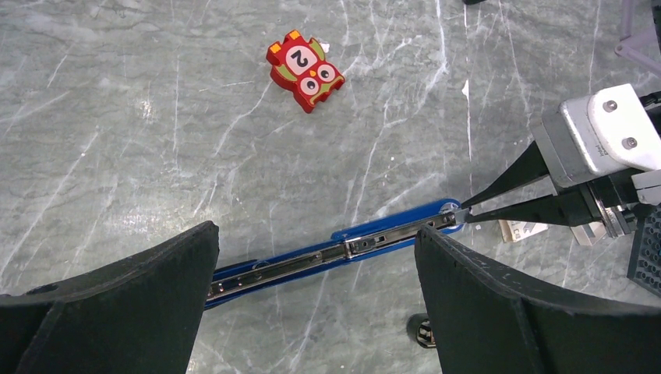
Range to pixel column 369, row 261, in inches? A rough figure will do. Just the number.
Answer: 13
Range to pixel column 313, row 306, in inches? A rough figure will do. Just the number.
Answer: 12
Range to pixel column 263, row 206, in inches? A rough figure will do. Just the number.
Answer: 12
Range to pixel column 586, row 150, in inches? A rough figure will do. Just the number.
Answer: 6
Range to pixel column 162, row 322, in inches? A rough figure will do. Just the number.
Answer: 4
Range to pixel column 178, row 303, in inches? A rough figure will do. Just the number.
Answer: 4
